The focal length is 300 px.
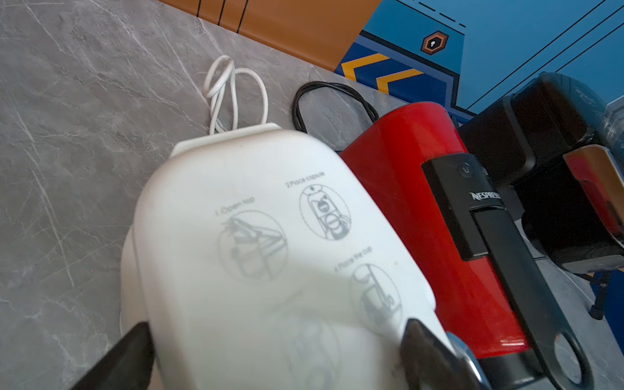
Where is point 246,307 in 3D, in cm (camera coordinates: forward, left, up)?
(10.0, 2.2, -3.4)

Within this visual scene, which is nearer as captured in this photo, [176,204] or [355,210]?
[176,204]

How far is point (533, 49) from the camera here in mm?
582

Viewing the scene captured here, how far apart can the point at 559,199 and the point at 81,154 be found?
0.484 meters

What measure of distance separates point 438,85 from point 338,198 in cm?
61.2

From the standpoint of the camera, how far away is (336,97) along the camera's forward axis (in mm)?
528

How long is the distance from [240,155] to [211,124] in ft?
0.947

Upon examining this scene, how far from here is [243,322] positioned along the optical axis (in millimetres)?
98

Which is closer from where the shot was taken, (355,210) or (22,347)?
(355,210)

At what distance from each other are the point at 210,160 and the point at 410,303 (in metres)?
0.091

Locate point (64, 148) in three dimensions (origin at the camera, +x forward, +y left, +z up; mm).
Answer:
(287, 261, 45)

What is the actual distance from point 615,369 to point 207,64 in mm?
788

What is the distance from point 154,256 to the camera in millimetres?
97

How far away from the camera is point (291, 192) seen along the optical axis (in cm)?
12.2

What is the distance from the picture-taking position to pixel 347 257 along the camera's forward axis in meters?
0.118

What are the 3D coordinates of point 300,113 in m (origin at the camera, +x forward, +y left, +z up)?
(0.467, 0.020, 0.122)

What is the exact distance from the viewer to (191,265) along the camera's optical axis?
0.323 feet

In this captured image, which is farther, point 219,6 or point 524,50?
point 524,50

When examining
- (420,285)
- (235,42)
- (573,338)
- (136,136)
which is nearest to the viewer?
(420,285)

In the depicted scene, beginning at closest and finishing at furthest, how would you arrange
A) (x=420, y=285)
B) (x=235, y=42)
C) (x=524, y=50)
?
(x=420, y=285) → (x=235, y=42) → (x=524, y=50)

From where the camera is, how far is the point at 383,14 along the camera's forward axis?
1.666 feet

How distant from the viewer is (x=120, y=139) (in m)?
0.320

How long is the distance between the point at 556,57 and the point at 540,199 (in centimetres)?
42.0
